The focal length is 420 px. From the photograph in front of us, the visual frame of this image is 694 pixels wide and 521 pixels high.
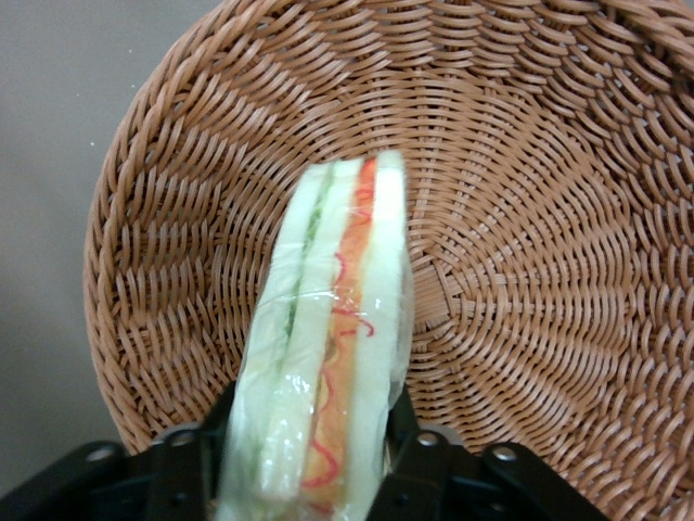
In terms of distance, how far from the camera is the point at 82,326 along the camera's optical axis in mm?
243

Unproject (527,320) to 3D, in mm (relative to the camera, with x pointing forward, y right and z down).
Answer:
(209, 88, 27)

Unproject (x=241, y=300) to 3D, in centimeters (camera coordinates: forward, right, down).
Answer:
(22.1, -5.7, 1.8)

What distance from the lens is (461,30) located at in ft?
0.59

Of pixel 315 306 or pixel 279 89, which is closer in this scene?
pixel 315 306

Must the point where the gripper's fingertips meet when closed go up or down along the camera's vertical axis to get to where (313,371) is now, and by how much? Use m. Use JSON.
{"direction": "up", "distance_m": 0.020}

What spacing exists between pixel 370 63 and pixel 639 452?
0.22 metres

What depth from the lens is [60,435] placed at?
25.4 cm

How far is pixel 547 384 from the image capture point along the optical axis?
0.21m

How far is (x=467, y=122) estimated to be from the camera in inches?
7.87

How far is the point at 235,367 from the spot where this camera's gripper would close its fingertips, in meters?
0.08

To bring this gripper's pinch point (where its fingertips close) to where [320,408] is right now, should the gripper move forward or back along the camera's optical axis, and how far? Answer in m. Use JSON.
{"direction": "back", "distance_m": 0.041}

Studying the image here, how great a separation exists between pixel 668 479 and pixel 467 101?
0.627 feet

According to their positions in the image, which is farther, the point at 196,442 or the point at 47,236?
the point at 47,236

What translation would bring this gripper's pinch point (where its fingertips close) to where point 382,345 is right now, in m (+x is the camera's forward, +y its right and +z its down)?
(-0.031, 0.022, -0.027)

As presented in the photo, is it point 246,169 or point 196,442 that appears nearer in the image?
point 196,442

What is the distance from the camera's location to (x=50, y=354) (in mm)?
247

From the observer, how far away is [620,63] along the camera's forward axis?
6.52 inches

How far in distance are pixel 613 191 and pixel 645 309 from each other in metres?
0.06

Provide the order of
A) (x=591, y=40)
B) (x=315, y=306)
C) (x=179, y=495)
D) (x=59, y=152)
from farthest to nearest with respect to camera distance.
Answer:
(x=59, y=152)
(x=591, y=40)
(x=315, y=306)
(x=179, y=495)

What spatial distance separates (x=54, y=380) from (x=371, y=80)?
24.8 centimetres

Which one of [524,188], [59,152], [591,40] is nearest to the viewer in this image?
[591,40]

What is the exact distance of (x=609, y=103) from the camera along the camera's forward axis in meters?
0.18

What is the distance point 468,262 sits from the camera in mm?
209

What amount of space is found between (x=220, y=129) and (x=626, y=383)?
230mm

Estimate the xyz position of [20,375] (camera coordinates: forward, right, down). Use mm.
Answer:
(250, -197, 65)

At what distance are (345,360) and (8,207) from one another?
227 mm
